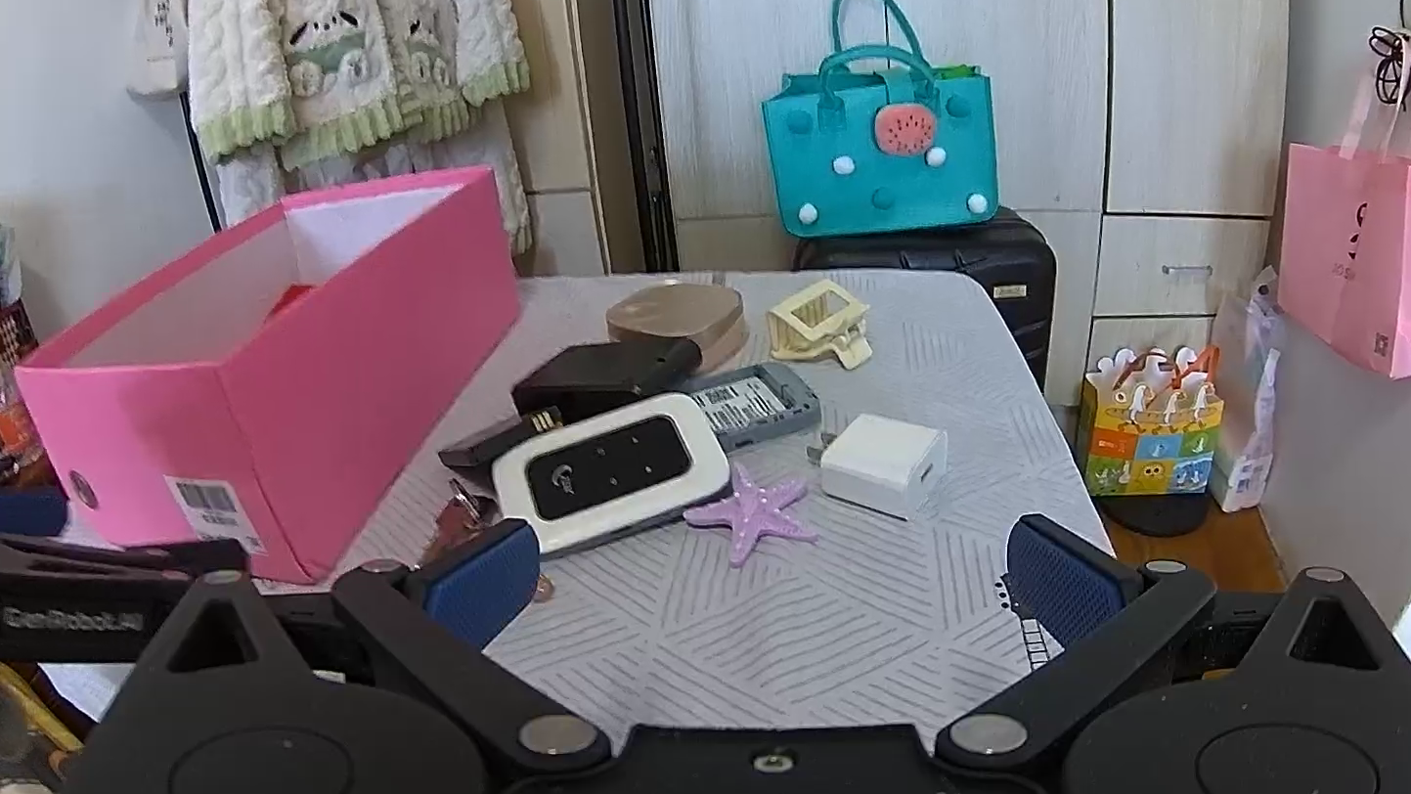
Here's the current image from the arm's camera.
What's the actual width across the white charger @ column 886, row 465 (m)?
Probably around 0.051 m.
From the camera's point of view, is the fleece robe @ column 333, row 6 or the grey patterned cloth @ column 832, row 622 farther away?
Probably the fleece robe.
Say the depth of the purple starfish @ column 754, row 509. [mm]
Depth: 289 mm.
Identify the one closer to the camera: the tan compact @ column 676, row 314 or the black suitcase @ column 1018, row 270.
I'd say the tan compact.
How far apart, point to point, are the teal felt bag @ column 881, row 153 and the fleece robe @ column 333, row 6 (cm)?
I get 74.8 cm.
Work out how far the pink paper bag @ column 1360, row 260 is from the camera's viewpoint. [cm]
Looks like 69.6 cm.
